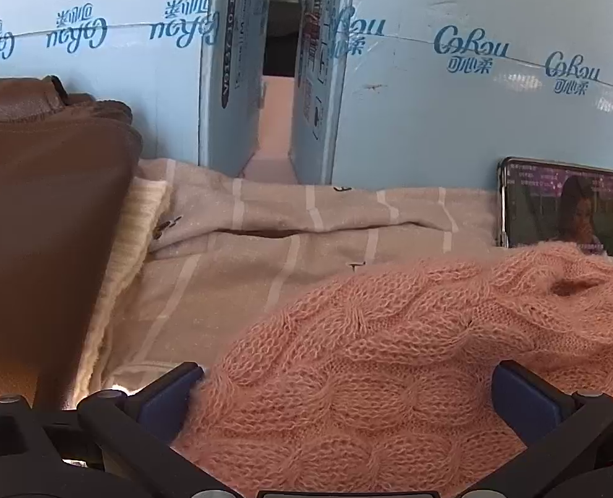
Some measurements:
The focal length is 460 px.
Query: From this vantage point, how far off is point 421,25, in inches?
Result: 10.1 inches
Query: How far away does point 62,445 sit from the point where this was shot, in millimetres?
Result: 82 millimetres
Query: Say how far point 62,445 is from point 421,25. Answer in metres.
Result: 0.279 metres
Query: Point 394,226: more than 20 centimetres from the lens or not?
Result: yes
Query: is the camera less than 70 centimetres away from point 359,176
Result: yes
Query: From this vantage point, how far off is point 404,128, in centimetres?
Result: 29.0 centimetres
